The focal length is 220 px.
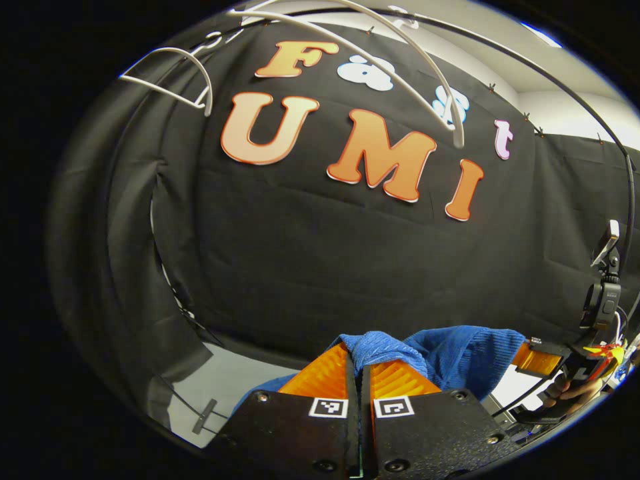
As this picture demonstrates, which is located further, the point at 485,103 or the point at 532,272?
the point at 532,272

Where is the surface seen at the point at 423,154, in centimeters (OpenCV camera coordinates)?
(34.0, -33.9, 61.2)

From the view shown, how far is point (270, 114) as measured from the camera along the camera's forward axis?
613mm

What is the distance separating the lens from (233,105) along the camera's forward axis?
593mm

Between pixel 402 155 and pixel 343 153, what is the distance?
7.79 inches

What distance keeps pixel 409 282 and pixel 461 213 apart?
36.6 centimetres

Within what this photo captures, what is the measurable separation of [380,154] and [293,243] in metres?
0.467

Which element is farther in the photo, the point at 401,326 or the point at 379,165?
the point at 401,326

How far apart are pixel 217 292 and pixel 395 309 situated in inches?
31.76

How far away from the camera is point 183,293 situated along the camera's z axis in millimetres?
837

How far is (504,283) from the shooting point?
2.261ft

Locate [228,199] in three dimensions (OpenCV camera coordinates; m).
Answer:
(-0.351, -0.169, 0.742)

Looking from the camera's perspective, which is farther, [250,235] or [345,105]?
[250,235]

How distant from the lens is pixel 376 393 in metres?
0.075

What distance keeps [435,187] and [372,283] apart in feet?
1.558

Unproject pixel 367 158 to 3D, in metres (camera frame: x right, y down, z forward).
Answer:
(0.146, -0.309, 0.648)

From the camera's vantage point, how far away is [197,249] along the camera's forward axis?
2.715 feet

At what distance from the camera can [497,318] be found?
751 millimetres

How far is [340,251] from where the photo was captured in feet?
2.490

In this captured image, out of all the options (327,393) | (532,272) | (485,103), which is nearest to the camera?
(327,393)

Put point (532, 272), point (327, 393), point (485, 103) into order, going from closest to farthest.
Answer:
point (327, 393) → point (485, 103) → point (532, 272)

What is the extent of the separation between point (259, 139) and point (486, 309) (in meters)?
1.286

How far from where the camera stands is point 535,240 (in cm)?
60.7
